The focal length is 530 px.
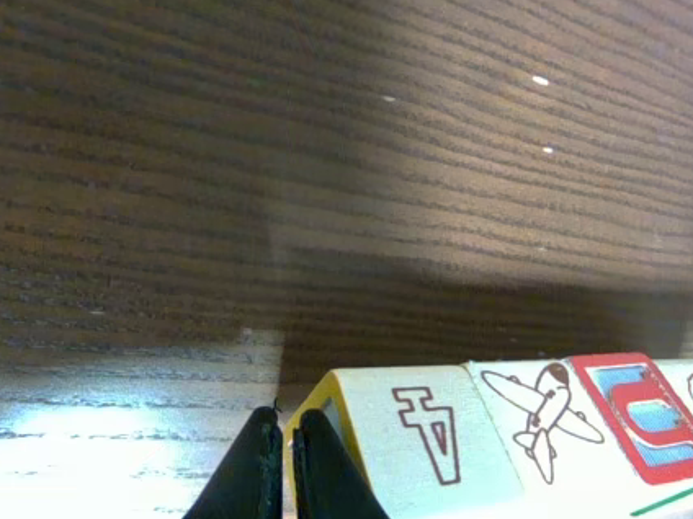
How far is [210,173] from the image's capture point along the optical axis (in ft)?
0.328

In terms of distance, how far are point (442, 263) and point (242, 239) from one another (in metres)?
0.053

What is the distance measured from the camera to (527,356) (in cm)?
15.8

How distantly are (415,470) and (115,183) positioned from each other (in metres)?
0.072

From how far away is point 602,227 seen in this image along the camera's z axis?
16.1 cm

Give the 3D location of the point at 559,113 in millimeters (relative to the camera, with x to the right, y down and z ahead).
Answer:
(54, -38, 142)

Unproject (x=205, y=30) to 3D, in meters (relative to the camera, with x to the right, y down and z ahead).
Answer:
(-0.026, -0.042, 0.093)

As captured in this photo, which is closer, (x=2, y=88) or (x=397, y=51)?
(x=2, y=88)

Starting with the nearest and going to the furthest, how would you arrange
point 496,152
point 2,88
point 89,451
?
point 2,88 < point 89,451 < point 496,152

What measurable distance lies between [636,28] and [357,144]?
0.297ft

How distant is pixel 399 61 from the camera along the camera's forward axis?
0.115 metres

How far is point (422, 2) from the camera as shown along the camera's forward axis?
0.114 meters

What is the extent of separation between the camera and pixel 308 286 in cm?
11.7

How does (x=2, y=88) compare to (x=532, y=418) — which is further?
(x=532, y=418)

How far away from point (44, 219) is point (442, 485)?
82 millimetres

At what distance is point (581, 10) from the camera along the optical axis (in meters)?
0.137

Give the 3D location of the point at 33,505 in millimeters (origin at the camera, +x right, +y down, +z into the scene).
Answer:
(-61, 48, 98)

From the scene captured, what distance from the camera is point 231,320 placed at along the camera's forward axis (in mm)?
110

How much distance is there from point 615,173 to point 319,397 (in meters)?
0.112

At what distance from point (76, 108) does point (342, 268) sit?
0.063 metres

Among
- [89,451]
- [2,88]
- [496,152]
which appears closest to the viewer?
[2,88]

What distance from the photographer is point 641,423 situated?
0.122 m
